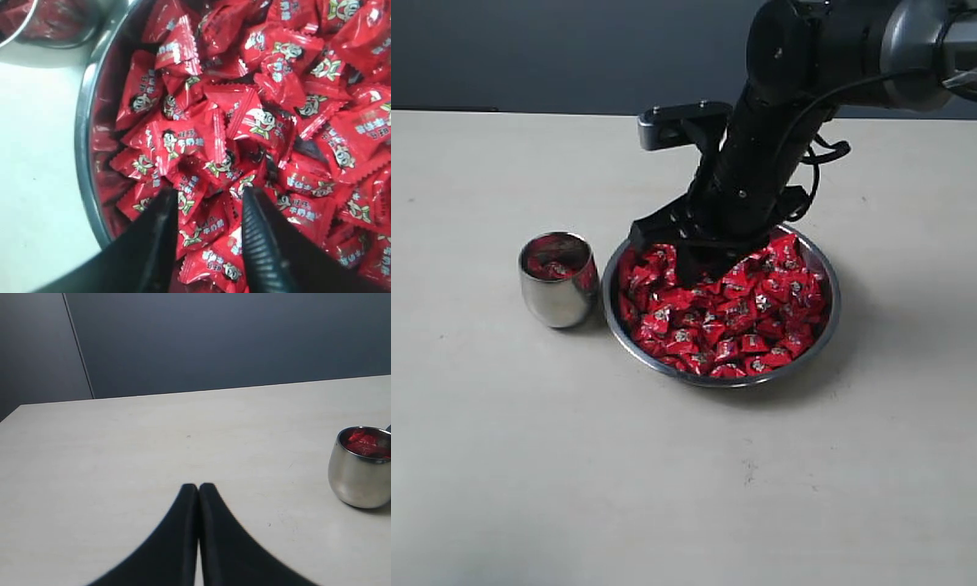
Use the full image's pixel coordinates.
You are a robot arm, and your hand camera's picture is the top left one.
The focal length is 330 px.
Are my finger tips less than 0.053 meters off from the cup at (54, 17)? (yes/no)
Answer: no
